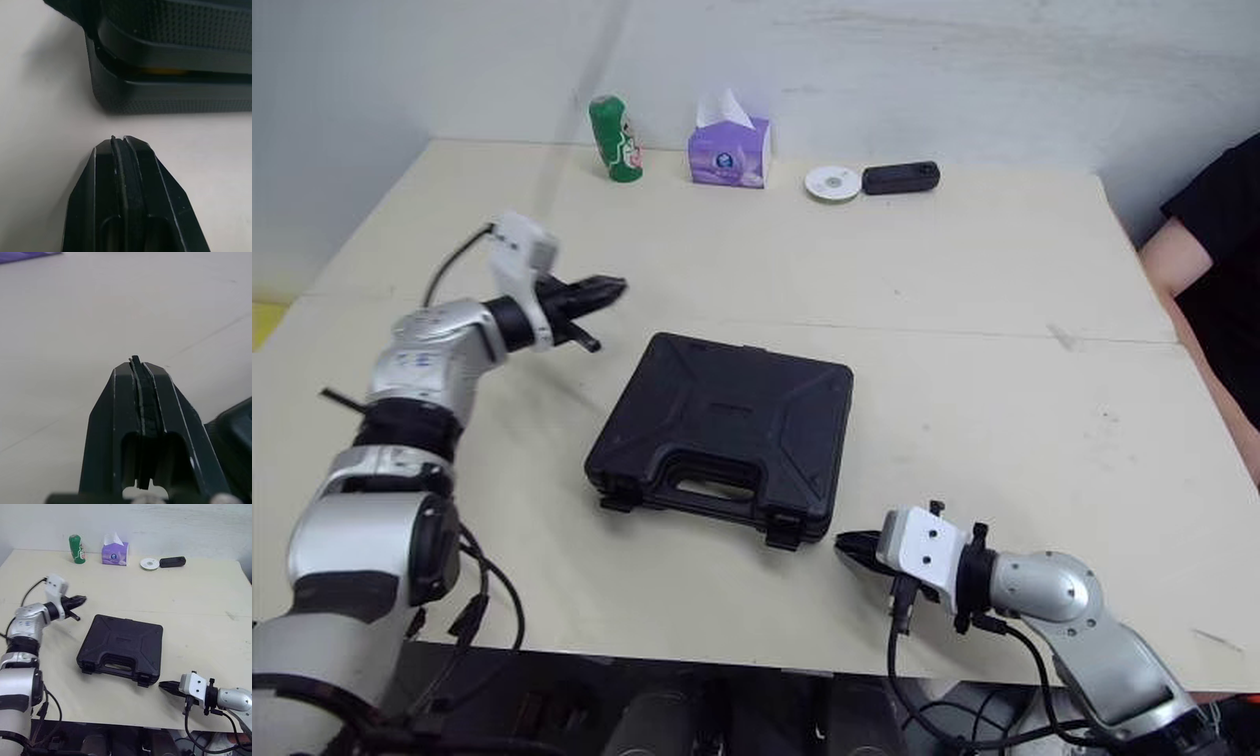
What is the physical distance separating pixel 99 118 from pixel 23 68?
0.048 metres

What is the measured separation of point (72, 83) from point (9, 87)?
0.031 m

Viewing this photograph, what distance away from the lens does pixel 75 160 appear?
0.097 m

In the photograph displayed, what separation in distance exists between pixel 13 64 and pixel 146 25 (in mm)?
80

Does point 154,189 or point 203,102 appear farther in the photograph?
point 203,102

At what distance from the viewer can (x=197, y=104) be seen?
10.4 cm

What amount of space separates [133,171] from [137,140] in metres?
0.020

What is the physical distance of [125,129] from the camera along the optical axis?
10.8 centimetres

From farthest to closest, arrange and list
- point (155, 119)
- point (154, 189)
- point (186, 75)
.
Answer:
point (155, 119), point (186, 75), point (154, 189)

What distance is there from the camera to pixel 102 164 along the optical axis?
6.7cm

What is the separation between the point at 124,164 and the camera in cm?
6.7

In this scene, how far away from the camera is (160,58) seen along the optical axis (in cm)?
7.1

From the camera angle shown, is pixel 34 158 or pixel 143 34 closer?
pixel 143 34

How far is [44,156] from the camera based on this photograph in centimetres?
9.4

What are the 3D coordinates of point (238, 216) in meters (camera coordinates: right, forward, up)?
(0.048, 0.097, -0.039)

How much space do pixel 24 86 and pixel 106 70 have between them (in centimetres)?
5.1

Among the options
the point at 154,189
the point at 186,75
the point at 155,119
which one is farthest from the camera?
the point at 155,119

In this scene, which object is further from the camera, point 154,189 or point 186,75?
point 186,75

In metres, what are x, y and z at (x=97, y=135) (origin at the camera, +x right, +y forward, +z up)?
(-0.013, 0.104, -0.005)

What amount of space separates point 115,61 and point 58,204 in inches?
2.40

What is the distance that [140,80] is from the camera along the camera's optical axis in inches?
3.20

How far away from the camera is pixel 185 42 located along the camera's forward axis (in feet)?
0.220

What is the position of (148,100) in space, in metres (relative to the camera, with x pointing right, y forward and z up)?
(0.009, 0.094, 0.011)
